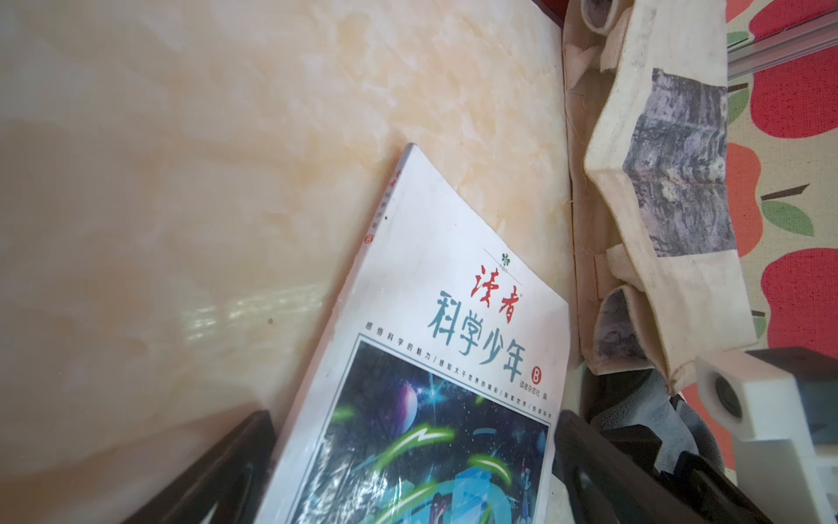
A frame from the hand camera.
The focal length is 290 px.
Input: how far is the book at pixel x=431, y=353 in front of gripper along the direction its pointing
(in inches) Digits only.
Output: 1.8
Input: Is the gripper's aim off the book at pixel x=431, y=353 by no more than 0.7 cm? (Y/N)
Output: N
